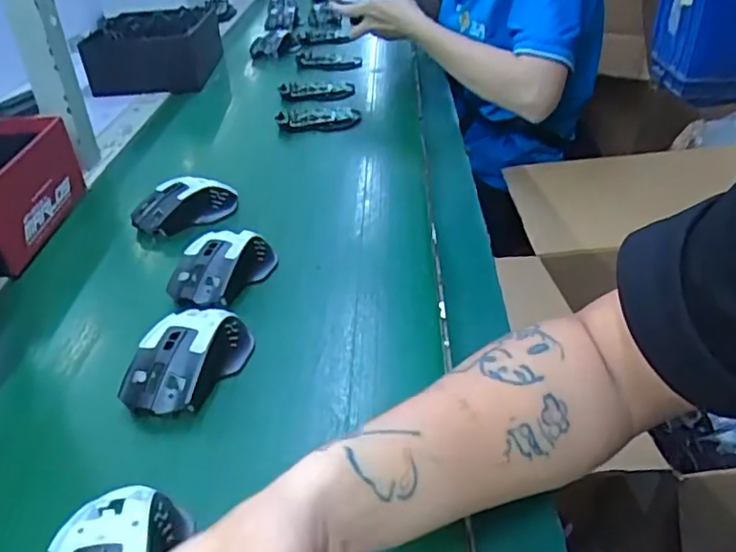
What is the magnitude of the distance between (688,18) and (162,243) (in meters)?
2.140

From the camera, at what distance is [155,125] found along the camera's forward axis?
2.869 ft

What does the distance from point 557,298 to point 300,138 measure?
1.352ft

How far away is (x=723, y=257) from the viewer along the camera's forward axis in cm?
28.2

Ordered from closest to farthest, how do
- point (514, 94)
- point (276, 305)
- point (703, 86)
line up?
1. point (276, 305)
2. point (514, 94)
3. point (703, 86)

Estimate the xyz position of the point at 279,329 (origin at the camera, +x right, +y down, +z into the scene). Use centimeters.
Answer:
(-7.2, 4.3, 50.3)

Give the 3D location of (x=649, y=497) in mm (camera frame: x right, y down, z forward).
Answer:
(262, 206, 579)

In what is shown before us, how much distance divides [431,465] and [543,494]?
90 millimetres

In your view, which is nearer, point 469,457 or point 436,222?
point 469,457

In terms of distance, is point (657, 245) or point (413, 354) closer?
point (657, 245)

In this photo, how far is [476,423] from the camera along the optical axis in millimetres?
320

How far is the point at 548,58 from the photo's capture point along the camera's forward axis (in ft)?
2.599

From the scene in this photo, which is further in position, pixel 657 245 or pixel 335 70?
pixel 335 70

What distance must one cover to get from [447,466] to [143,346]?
252 mm

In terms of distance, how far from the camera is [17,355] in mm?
528

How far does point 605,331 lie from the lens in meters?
0.354

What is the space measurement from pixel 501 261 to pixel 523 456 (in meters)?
0.502

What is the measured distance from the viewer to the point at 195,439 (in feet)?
1.353

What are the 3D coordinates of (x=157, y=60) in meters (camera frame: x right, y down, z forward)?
(-0.332, -0.340, 0.978)

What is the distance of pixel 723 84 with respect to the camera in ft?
6.584

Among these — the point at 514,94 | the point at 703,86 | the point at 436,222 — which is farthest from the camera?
the point at 703,86

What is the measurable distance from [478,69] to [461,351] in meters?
0.465

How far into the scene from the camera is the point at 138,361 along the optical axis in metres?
0.440
